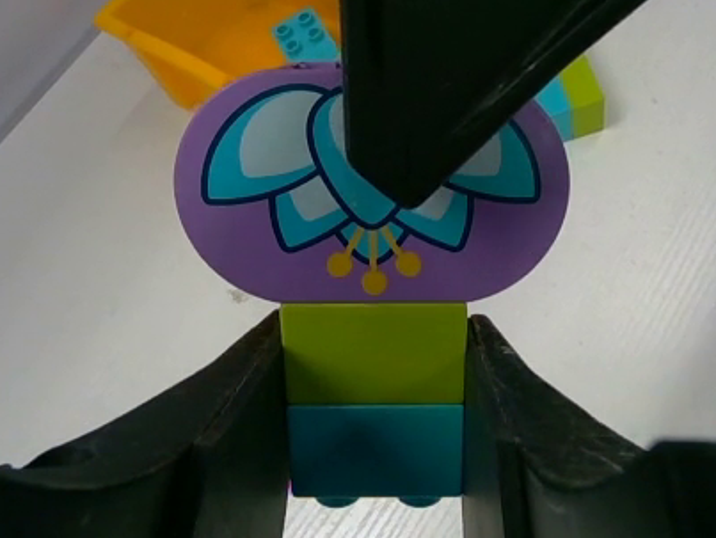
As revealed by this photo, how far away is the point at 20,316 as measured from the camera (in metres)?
0.47

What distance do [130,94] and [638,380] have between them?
0.40 meters

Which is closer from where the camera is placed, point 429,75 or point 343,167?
point 429,75

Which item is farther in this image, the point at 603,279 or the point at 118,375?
the point at 118,375

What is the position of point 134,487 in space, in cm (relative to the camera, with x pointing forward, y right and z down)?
(6.0, -1.9, 1.9)

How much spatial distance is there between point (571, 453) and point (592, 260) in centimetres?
31.4

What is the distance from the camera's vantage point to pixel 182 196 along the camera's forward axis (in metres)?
0.11

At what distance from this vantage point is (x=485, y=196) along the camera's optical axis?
0.369 ft

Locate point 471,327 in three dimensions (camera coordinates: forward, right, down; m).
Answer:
(0.135, 0.022, 0.011)

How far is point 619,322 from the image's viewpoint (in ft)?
1.16

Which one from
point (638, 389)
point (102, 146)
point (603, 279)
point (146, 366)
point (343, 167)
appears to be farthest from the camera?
point (102, 146)

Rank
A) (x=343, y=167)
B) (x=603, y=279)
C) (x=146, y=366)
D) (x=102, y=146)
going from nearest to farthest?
(x=343, y=167), (x=603, y=279), (x=146, y=366), (x=102, y=146)

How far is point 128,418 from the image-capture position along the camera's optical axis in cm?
9.3

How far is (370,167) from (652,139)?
0.34m

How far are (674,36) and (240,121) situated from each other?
1.267 ft

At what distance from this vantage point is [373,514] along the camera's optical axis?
1.162ft

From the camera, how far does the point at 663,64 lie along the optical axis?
0.40 metres

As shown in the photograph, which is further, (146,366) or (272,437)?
(146,366)

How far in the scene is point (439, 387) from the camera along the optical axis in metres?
0.12

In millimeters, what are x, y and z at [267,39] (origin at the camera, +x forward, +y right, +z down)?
(502, -65, -166)

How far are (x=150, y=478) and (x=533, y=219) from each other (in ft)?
0.24

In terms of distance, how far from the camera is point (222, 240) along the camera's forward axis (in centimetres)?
11.4

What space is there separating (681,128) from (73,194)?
0.40 metres
